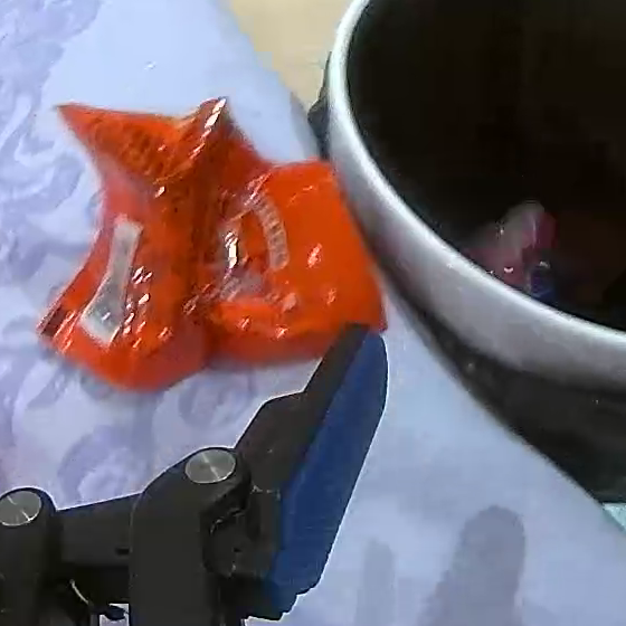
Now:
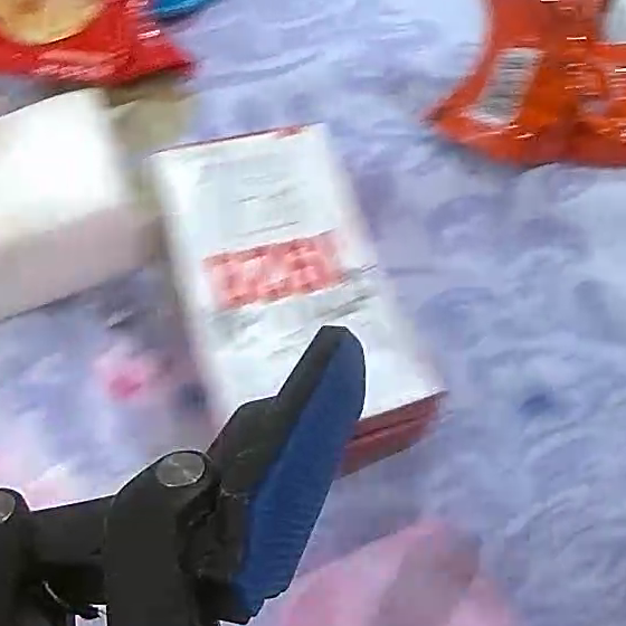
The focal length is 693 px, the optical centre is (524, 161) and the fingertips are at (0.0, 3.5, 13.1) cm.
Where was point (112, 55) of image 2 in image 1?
out of view
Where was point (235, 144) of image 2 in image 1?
out of view
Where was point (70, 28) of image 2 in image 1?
out of view
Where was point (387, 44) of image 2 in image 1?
[18, 205]
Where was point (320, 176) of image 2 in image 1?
out of view
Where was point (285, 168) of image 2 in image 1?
out of view
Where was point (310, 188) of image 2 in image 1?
out of view
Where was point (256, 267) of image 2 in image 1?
out of view
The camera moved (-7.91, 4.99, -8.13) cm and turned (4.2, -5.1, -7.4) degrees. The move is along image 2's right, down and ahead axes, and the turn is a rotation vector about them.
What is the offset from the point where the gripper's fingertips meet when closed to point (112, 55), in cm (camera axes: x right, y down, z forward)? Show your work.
Match in image 1: out of view, so can't triangulate
Estimated depth ≈ 19.0 cm
Right of the camera ≈ -13.1 cm
Down from the camera ≈ -3.4 cm
From the fingertips = (right, down, depth) − fingertips = (-13.1, -3.4, 19.0) − (0.0, 3.5, 13.1) = (-13.1, -6.9, 5.9) cm
Between the fingers? no
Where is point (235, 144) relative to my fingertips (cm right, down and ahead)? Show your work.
Match in image 1: out of view, so can't triangulate
Estimated depth ≈ 16.9 cm
Right of the camera ≈ -7.5 cm
Down from the camera ≈ -0.4 cm
From the fingertips = (right, down, depth) − fingertips = (-7.5, -0.4, 16.9) − (0.0, 3.5, 13.1) = (-7.5, -3.9, 3.8) cm
Between the fingers? no
